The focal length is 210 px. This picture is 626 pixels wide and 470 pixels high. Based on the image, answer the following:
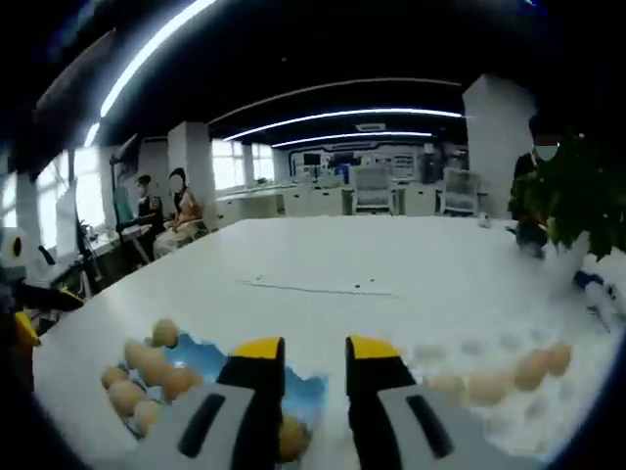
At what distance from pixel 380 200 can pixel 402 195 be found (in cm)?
31.1

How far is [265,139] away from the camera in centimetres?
560.0

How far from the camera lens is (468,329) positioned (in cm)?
20.2

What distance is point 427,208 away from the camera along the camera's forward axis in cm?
215.1

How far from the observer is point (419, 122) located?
191.69 inches

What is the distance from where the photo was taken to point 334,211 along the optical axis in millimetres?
2506

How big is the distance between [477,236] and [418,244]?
0.814 feet

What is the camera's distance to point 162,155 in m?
3.556

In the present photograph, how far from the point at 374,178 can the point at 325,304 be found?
7.223 ft

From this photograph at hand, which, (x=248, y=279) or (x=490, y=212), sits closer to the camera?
(x=248, y=279)

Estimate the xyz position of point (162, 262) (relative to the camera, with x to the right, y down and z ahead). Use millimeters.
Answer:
(-511, 68, 550)

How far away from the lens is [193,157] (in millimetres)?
3370

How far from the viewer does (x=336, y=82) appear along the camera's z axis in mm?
2829

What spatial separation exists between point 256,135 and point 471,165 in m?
5.680

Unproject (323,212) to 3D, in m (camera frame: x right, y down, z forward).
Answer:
(0.096, -0.371, 2.555)

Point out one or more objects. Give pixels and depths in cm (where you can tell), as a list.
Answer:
- blurred white tray [509, 416]
- plant [578, 196]
- blue egg tray [210, 356]: 18.2 cm

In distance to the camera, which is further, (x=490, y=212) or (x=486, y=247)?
(x=490, y=212)

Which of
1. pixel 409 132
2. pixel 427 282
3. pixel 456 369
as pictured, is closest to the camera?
pixel 456 369
